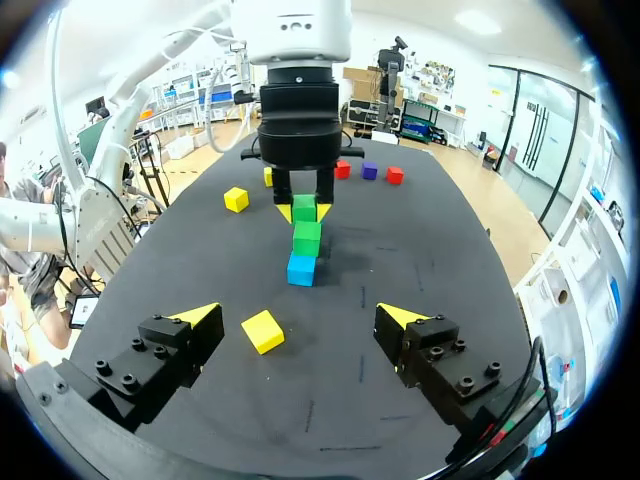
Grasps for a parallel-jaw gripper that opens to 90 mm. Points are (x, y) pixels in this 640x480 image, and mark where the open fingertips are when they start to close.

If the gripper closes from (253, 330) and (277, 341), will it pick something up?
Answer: No

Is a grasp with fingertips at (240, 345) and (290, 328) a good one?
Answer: Yes

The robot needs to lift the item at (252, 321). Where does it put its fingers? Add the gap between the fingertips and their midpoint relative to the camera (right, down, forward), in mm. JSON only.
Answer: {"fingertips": [[244, 348], [286, 324]], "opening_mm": 52, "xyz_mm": [-42, 108, 197]}

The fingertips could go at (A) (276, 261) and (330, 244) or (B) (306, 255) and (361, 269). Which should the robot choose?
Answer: A

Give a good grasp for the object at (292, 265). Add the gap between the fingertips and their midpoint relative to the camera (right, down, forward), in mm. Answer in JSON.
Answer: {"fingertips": [[283, 251], [326, 258]], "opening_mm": 53, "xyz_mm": [-2, 27, 253]}

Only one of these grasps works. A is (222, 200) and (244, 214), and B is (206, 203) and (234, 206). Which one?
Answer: A

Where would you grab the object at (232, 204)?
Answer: [[221, 213], [251, 194]]

